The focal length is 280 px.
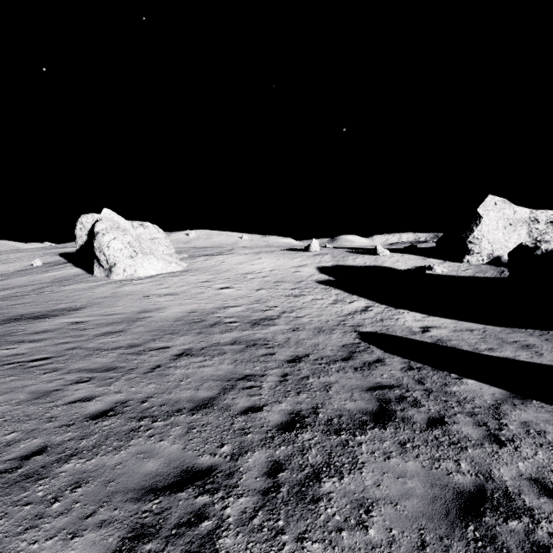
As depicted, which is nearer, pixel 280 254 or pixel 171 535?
pixel 171 535

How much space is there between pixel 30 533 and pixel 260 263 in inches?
1215

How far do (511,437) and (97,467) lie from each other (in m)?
7.71

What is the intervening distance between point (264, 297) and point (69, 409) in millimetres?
15515

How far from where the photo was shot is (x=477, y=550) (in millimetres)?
3211

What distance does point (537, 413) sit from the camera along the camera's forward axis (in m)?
6.70

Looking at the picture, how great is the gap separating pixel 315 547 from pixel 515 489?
10.9 feet

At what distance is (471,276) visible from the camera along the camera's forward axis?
28.4 meters

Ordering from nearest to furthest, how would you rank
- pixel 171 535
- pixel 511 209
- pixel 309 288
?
1. pixel 171 535
2. pixel 309 288
3. pixel 511 209

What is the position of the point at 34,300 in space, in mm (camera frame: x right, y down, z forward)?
(-17518, 1717, 19984)

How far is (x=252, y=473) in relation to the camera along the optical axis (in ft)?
14.3

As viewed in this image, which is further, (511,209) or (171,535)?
(511,209)

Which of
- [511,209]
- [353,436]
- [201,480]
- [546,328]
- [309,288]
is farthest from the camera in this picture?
[511,209]

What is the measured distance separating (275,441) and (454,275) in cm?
3045

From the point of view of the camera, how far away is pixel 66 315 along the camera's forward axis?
15.3 metres

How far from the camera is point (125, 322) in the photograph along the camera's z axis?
14.2 meters

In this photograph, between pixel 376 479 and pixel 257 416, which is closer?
pixel 376 479

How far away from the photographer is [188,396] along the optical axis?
7.01 m

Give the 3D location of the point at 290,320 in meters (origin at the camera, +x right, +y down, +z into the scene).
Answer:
(0.82, 2.52, 15.95)

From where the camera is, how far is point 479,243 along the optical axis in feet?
101

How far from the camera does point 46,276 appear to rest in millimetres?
32000

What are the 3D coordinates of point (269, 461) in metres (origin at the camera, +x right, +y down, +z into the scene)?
(-0.12, 3.13, 4.66)

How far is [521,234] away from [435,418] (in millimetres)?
33715
